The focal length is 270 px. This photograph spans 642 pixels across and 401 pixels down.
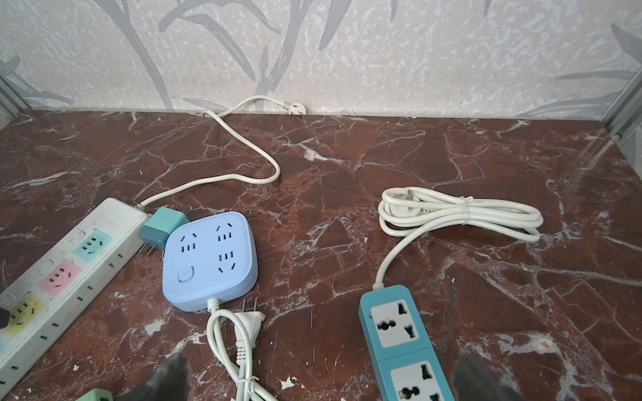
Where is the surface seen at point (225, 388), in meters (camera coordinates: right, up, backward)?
(-0.089, -0.164, -0.240)

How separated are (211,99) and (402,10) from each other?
1.239ft

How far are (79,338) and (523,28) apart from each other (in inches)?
26.26

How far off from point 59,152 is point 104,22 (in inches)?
9.20

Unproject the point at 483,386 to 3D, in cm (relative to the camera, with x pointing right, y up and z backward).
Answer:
(4.7, -5.1, -7.6)

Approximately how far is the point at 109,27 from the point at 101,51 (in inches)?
2.29

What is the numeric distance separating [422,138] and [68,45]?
0.676 meters

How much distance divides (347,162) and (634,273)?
0.337 m

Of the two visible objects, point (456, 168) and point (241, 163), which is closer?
point (456, 168)

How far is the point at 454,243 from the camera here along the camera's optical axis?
314 millimetres

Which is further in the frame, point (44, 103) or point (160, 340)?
point (44, 103)

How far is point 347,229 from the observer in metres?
0.338

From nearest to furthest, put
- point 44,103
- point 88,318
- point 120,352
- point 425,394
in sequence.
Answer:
point 425,394 → point 120,352 → point 88,318 → point 44,103

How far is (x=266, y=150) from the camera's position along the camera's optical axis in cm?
44.5

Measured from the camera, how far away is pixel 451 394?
0.662 ft

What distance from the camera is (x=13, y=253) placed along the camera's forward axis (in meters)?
0.360

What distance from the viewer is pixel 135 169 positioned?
0.443m

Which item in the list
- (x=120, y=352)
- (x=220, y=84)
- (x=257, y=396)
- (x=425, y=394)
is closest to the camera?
(x=425, y=394)

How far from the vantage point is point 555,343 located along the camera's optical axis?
0.801ft

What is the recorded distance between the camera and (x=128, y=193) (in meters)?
0.412

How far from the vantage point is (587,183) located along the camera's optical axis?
0.353 meters

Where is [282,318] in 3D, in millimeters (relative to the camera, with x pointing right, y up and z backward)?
(-41, -116, -276)

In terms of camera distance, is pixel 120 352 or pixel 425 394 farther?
pixel 120 352
